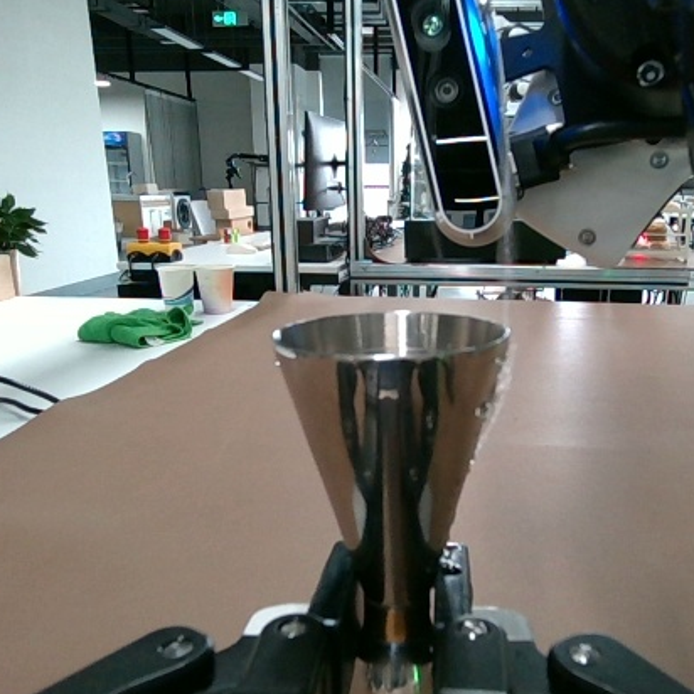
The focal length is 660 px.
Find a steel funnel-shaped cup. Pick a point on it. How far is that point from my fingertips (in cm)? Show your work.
Where the fingertips would meet: pixel (398, 604), depth: about 16.4 cm
Steel funnel-shaped cup: pixel (395, 391), depth: about 11.7 cm
Forward = object depth - fingertip depth = 11.7 - 16.4 = -4.7 cm
Right of the fingertips: about 0.2 cm
Down from the fingertips: about -5.6 cm
Straight-line distance = sqrt(forward^2 + right^2 + down^2) = sqrt((-4.7)^2 + 0.2^2 + (-5.6)^2) = 7.3 cm
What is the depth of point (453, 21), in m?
0.186
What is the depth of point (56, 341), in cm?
101.3
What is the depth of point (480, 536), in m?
0.446
